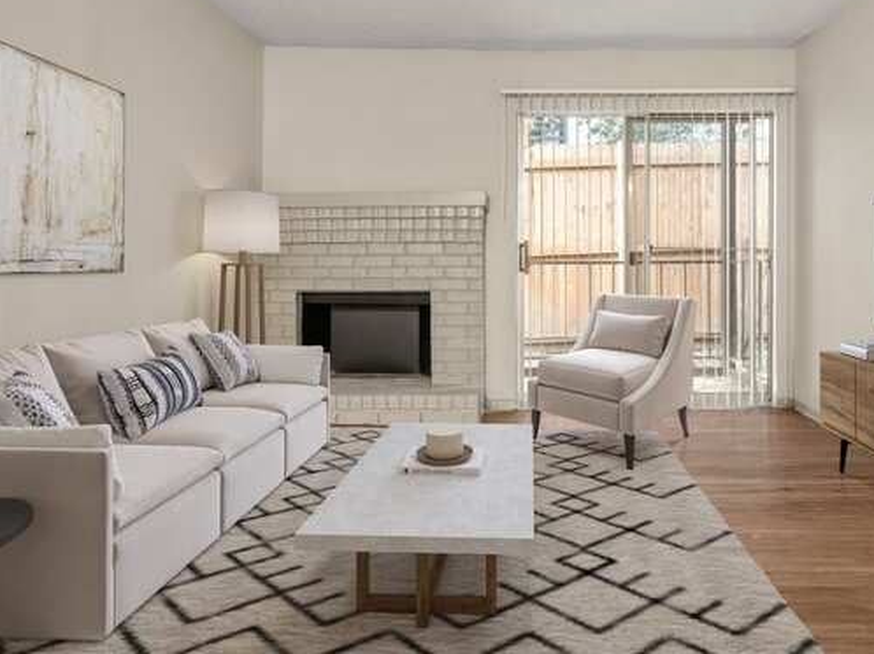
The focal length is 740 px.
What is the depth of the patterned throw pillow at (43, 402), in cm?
238.9
